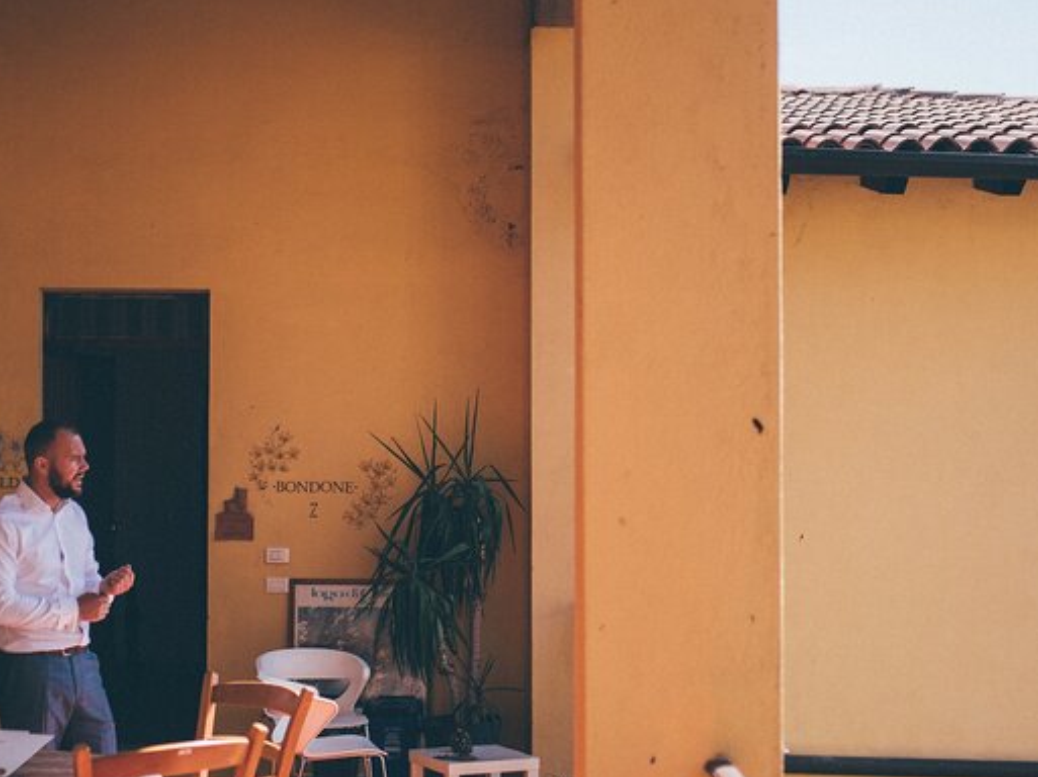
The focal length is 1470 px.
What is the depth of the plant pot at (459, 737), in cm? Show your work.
Endpoints: (428, 730), (498, 739)
True span ~ 32.5 cm
Apparent span = sqrt((498 - 428)**2 + (739 - 730)**2) = 71 px
Depth = focal length * true span / apparent span = 1470 * 32.5 / 71 = 672.9 cm
